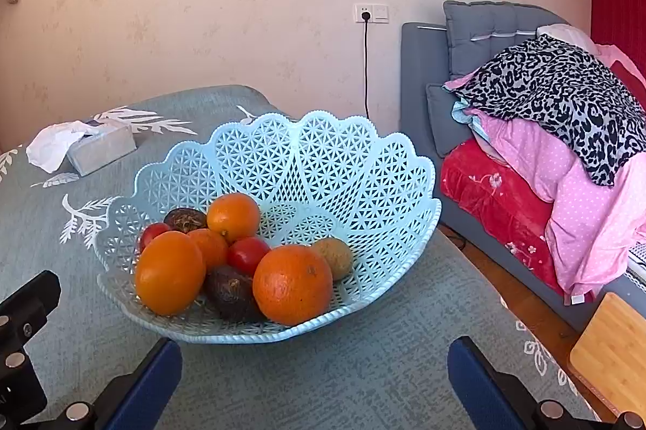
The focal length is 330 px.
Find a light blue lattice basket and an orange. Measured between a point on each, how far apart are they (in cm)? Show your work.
Light blue lattice basket: pixel (322, 175), depth ≈ 26.6 cm
Orange: pixel (292, 282), depth ≈ 14.5 cm
Difference in the image plane ≈ 7.6 cm
Depth difference = 26.6 - 14.5 = 12.1 cm
Distance = sqrt(difference in the image plane^2 + depth difference^2) = sqrt(7.6^2 + 12.1^2) = 14.3 cm
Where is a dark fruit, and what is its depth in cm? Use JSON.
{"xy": [181, 219], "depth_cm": 22.0}
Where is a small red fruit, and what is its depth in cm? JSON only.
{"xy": [247, 251], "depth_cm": 19.7}
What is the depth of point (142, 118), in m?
0.50
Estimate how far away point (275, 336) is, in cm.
12.4
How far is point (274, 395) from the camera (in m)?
0.15
